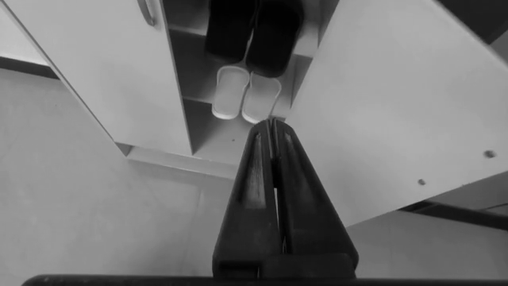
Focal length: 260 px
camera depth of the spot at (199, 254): 83.0 cm
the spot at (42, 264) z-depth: 79.0 cm
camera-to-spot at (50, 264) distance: 79.2 cm
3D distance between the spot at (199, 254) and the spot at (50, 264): 45.3 cm
